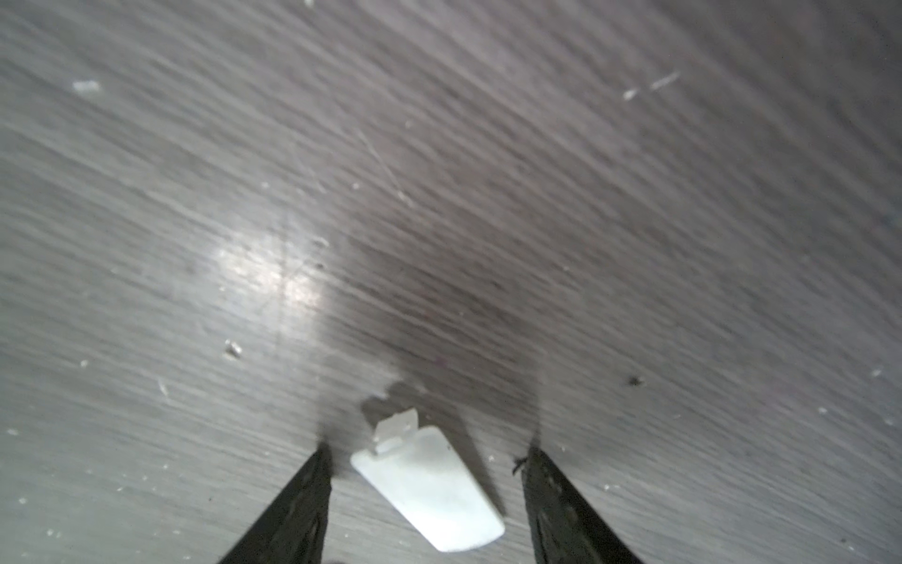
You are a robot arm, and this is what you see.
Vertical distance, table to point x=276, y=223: 0.0 inches
